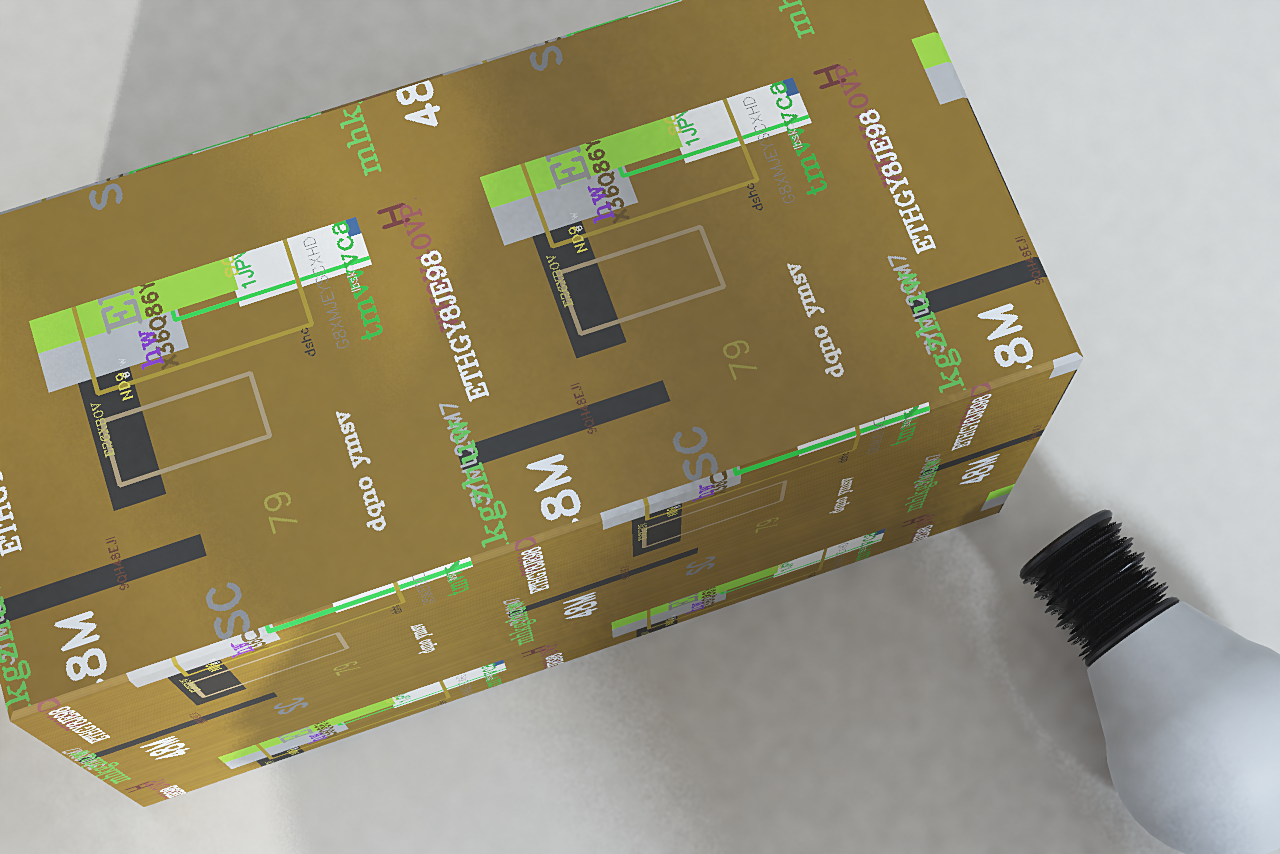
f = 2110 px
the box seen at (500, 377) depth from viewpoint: 26.0 centimeters.
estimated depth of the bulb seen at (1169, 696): 28.9 centimeters.
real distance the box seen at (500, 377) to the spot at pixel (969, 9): 13.5 centimeters.
